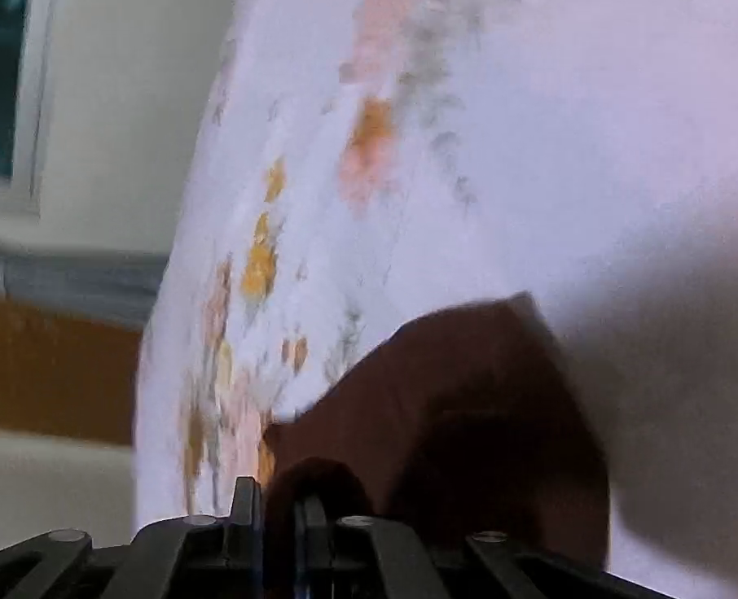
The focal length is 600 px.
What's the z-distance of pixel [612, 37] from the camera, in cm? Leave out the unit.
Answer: 14.9
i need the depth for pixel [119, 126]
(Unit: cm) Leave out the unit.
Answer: 164.9
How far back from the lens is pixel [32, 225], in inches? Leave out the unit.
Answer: 70.2
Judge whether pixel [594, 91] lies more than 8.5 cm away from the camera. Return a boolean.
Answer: true
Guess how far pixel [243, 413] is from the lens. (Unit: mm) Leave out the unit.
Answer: 451
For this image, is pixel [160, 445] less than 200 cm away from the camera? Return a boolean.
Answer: true
